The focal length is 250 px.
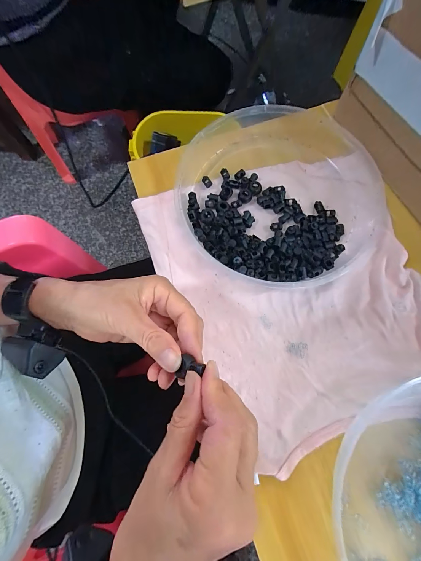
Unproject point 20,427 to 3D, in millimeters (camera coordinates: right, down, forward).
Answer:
(-183, 142, 243)

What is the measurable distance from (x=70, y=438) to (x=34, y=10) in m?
0.673

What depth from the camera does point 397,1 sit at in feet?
0.785

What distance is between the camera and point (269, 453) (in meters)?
0.243

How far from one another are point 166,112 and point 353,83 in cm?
38.1

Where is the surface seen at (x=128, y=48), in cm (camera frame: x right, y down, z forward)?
(-16.8, -47.5, 51.4)

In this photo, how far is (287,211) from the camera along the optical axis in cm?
31.6

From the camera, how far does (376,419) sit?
0.834 ft

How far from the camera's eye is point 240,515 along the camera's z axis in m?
0.129

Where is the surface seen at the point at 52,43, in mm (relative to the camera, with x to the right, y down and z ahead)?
(-305, -458, 486)

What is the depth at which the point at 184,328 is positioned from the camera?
0.200m

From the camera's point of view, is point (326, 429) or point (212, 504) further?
point (326, 429)

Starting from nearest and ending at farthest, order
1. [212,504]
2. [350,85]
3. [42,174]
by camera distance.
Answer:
[212,504], [350,85], [42,174]

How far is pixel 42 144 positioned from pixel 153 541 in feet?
3.293

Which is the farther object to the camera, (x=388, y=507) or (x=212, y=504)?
(x=388, y=507)

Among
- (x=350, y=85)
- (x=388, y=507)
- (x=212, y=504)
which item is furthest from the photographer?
(x=350, y=85)

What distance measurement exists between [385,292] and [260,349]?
162mm

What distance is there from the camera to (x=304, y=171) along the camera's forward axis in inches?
13.32

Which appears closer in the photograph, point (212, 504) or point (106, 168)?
point (212, 504)

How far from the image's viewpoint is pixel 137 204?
1.052ft

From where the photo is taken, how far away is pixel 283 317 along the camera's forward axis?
11.20 inches

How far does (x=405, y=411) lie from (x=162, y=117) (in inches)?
25.26

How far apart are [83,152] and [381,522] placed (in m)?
1.216
